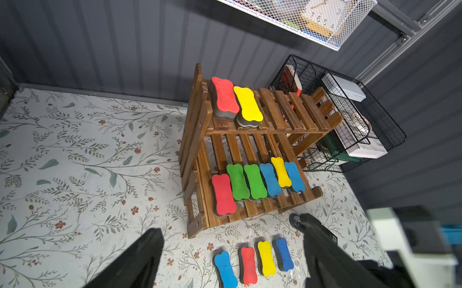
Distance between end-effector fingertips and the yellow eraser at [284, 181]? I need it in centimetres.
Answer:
29.2
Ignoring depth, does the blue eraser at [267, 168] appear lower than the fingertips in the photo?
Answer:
no
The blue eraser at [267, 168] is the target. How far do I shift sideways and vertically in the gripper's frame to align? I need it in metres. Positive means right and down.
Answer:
(0.081, 0.119)
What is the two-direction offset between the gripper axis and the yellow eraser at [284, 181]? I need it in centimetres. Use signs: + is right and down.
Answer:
(12.0, 14.4)
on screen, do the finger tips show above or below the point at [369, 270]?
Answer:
above
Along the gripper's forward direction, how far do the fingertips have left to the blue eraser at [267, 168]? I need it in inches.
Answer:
9.3
